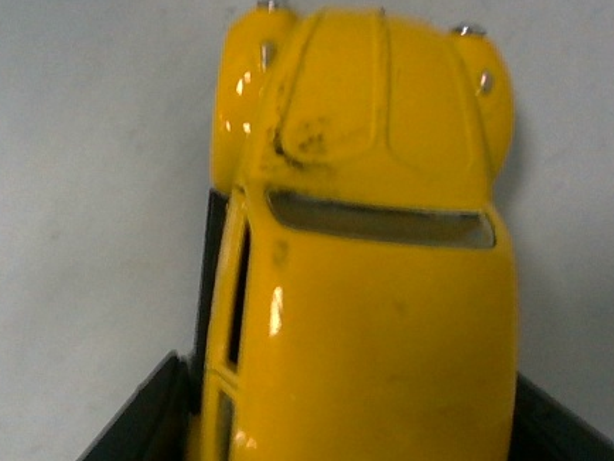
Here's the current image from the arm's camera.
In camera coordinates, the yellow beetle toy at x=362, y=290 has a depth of 7.2 centimetres.
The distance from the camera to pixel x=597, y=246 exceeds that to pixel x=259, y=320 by 5.1 centimetres.
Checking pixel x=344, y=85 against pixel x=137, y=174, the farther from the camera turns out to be pixel x=137, y=174.
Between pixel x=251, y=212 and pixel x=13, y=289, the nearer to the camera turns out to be pixel x=251, y=212.
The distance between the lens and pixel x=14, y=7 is 10.5 centimetres.
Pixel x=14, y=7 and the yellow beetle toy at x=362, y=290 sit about 8.8 centimetres from each other.
